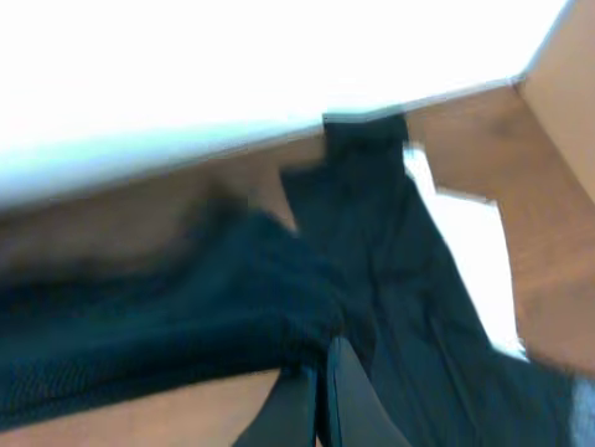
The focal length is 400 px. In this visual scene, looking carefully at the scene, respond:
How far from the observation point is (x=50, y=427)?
0.457 meters

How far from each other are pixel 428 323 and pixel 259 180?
0.293m

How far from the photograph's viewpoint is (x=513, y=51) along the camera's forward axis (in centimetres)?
57.6

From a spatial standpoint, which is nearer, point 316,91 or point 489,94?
point 316,91

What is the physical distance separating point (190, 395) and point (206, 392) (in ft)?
0.059

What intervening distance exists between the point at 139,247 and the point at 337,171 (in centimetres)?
28.2

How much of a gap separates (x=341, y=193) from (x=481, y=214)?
0.632 ft

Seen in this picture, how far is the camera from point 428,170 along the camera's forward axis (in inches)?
22.00

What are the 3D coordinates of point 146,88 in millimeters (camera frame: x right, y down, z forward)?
(-164, -148, 451)

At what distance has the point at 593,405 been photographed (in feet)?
1.398

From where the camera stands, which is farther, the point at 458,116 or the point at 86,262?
the point at 458,116

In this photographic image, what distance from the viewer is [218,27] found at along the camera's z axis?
16.09 inches

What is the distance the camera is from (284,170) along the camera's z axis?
575mm

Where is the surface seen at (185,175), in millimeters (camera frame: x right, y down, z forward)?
(-157, -68, 579)

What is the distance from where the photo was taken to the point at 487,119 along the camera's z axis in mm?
598

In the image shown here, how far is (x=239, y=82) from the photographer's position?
1.579 ft

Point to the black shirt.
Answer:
[154,329]

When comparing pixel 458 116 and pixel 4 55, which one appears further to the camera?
pixel 458 116
